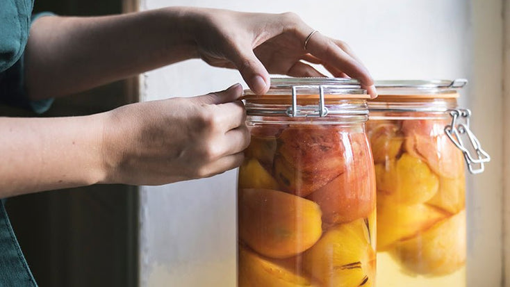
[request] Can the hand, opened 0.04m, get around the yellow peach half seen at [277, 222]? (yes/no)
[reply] no
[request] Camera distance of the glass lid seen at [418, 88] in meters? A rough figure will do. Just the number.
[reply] 0.79
